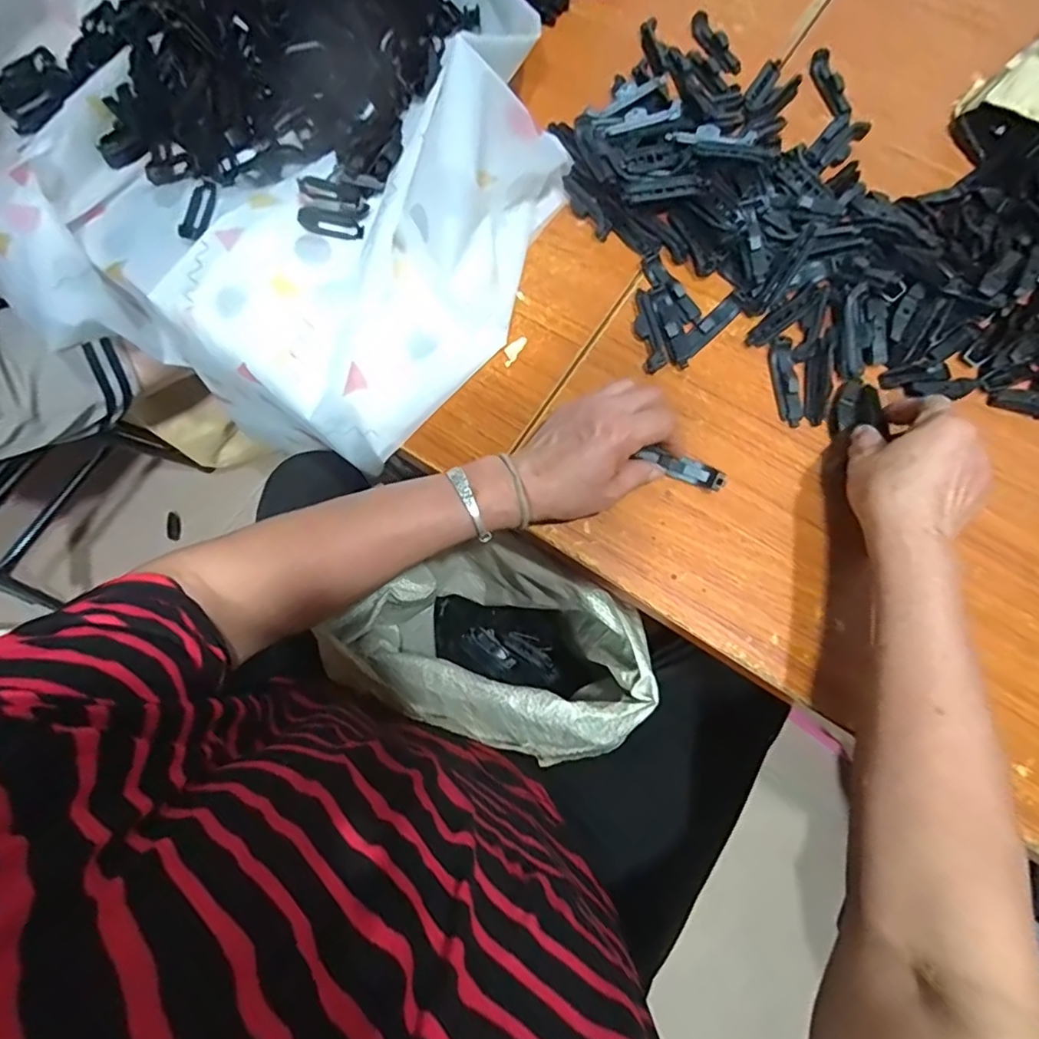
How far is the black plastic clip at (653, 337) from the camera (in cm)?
47.8
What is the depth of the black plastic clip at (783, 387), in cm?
46.2
